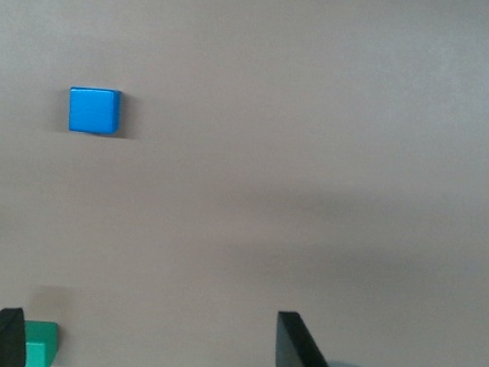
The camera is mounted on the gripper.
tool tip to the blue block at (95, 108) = 35.2 centimetres
